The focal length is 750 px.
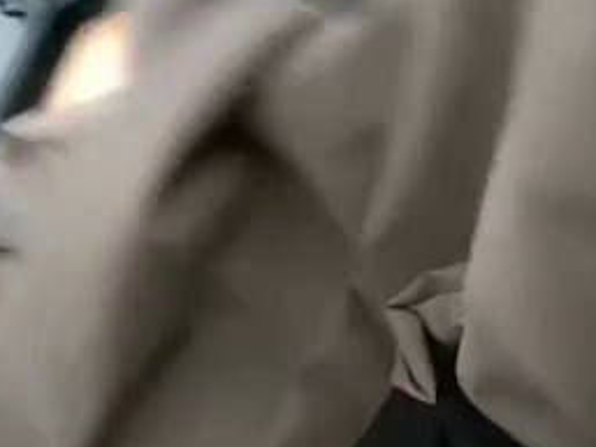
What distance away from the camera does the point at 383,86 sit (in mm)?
120

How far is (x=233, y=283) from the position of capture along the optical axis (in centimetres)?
12.8

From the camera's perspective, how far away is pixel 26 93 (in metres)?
0.489

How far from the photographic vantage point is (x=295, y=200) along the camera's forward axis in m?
0.127

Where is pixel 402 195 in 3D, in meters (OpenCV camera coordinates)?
(0.017, -0.004, 0.117)

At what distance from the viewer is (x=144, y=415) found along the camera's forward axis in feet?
0.419

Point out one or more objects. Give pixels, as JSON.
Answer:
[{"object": "khaki garment", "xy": [420, 360]}]

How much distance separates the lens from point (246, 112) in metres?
0.125

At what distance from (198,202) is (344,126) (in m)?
0.027

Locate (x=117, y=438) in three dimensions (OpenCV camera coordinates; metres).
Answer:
(-0.030, 0.037, 0.127)

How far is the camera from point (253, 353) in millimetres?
125

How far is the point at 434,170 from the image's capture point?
4.56 inches
